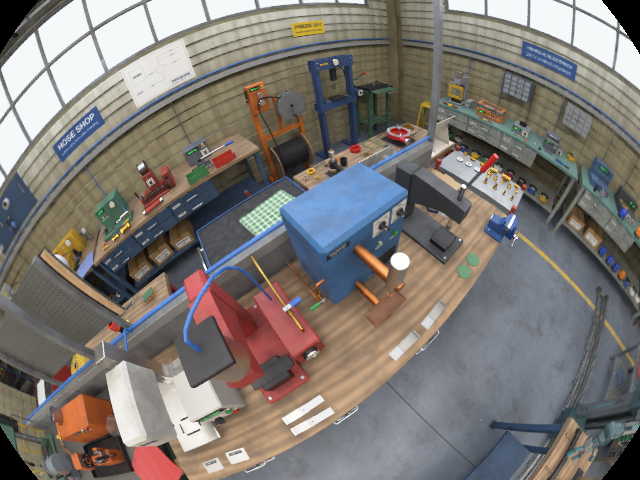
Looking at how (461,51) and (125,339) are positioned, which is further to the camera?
(461,51)

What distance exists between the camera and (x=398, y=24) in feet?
7.691

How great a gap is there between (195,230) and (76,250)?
1672mm

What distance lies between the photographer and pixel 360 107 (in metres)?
3.308

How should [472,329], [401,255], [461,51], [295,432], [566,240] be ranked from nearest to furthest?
1. [401,255]
2. [295,432]
3. [472,329]
4. [566,240]
5. [461,51]

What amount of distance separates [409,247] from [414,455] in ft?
5.021

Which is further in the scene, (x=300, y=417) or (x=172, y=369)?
(x=172, y=369)

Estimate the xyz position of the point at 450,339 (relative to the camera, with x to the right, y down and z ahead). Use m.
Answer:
(1.057, 0.806, 1.467)

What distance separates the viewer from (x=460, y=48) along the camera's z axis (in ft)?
6.295

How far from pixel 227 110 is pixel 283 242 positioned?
2146 mm

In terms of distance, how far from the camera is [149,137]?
1.765 metres

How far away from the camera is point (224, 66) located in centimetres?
179.3

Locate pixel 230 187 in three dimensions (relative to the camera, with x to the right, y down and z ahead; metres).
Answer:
(-1.205, -0.707, 2.783)

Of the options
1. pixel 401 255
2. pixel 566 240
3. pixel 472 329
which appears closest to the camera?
pixel 401 255

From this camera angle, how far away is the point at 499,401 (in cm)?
102.2

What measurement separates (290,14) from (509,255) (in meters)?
3.771

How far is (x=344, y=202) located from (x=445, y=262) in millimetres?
621

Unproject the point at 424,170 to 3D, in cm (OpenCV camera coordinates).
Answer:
(48.1, -32.0, 91.7)

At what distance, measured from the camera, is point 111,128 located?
139.0 cm

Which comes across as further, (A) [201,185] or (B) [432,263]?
(A) [201,185]

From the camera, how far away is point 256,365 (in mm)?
512

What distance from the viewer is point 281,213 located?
764mm

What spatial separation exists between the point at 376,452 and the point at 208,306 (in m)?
1.582
